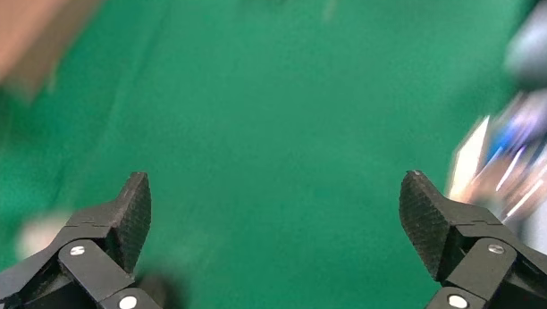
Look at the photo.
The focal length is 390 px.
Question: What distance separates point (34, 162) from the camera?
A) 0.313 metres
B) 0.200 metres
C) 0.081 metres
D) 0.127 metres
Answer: A

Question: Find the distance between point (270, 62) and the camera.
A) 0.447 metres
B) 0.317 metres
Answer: B

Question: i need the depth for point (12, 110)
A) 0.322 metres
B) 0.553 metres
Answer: A

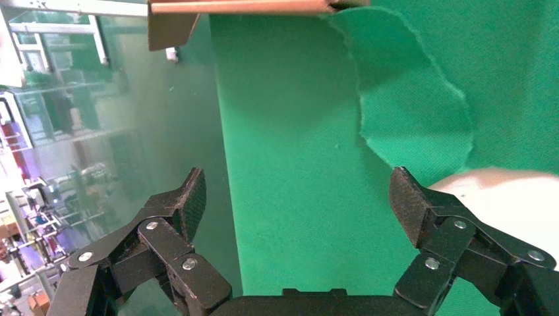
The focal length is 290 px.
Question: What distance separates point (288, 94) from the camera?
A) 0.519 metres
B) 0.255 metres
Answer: B

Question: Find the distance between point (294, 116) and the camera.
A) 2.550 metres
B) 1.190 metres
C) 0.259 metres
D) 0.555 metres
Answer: C

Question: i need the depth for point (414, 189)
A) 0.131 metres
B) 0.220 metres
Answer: A

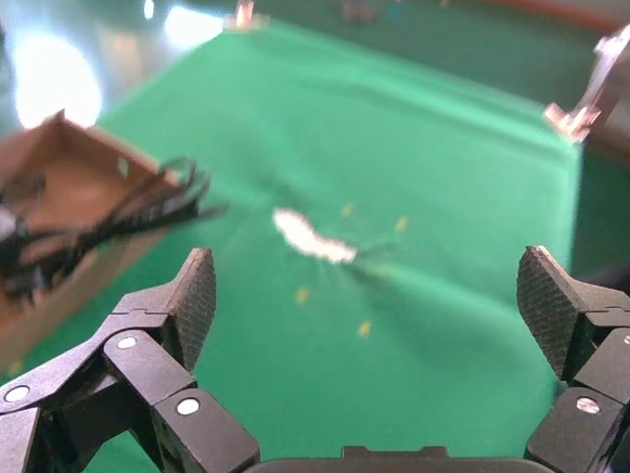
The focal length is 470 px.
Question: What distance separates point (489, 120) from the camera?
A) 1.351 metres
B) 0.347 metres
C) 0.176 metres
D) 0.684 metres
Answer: D

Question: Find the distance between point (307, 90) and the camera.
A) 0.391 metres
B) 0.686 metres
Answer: B

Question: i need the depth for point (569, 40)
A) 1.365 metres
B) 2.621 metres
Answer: B

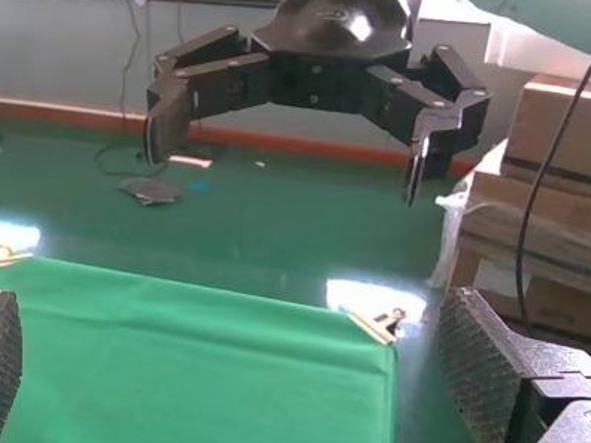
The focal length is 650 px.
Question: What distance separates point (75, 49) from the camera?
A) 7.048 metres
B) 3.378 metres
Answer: B

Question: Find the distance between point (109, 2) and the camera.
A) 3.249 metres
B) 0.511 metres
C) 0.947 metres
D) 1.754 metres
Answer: A

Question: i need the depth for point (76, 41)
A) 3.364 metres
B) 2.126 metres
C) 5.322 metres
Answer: A

